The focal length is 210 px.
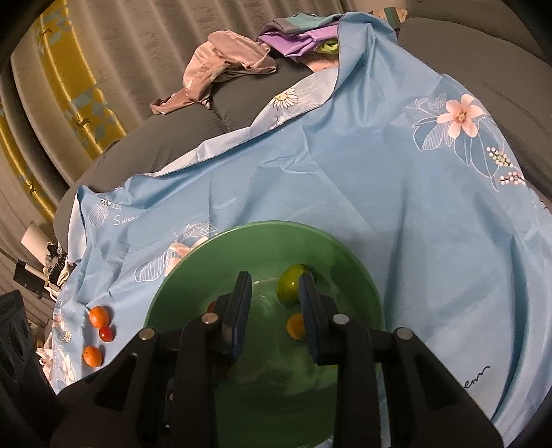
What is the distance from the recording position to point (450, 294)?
15.7 centimetres

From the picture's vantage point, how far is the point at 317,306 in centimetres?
8.6

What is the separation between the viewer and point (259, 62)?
0.392 meters

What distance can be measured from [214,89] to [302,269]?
51.8 centimetres

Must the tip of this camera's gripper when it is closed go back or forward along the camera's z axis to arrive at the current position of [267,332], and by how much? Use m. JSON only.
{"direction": "forward", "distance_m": 0.073}

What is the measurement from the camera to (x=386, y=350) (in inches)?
2.48

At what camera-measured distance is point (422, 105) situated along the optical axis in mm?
328

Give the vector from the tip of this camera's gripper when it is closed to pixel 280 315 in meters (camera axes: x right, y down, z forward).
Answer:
(0.002, 0.059, 0.080)

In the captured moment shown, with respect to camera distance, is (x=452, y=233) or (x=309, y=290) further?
(x=452, y=233)

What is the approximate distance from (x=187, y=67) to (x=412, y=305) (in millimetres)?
698

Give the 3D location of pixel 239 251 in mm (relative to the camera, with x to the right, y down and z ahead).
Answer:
(-40, 27, 217)

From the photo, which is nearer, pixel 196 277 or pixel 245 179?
pixel 196 277

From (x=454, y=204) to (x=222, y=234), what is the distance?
0.313m

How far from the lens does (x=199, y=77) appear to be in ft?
1.356

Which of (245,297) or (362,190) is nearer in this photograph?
(245,297)

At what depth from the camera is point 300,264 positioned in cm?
20.9

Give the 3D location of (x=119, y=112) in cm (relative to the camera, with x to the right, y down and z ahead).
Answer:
(-73.7, -53.1, 67.8)

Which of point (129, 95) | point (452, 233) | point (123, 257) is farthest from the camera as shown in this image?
point (129, 95)

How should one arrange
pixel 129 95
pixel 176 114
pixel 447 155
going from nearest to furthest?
pixel 447 155 < pixel 176 114 < pixel 129 95

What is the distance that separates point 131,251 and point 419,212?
1.750ft

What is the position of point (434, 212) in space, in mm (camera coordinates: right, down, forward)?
(212, -18, 228)

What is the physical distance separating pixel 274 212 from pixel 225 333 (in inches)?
10.04

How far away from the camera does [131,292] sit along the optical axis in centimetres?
29.1

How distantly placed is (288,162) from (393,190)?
191 mm

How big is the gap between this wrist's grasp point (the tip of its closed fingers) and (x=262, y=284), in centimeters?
11.1

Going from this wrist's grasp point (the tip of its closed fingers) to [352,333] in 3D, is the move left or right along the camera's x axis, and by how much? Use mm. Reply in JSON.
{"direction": "right", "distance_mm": 27}

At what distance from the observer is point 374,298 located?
122mm
